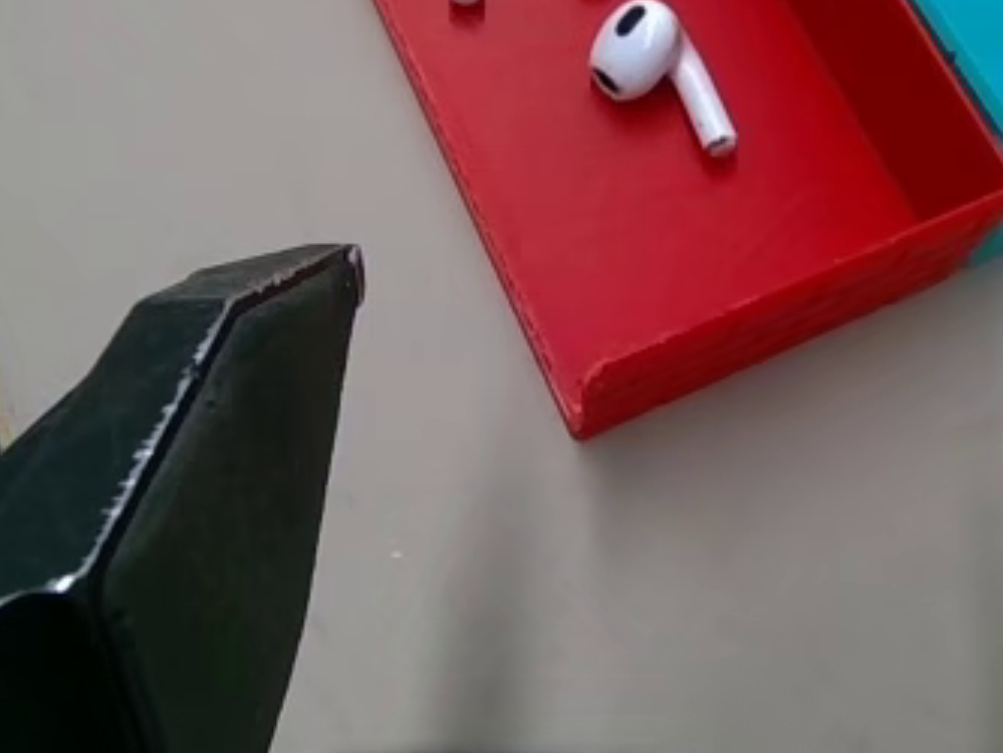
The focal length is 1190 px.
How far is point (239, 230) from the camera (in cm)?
19.2
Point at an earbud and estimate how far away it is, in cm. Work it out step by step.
Location: (643, 46)
Edges: (607, 21), (733, 147)
Size in pixels = sqrt((733 - 607)**2 + (147 - 21)**2) = 178 px
Actual size ~ 3.0 cm
Distance = focal length * actual size / size in pixels = 1190 * 3.0 / 178 = 20.1 cm
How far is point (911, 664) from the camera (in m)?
0.174
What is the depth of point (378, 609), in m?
0.169
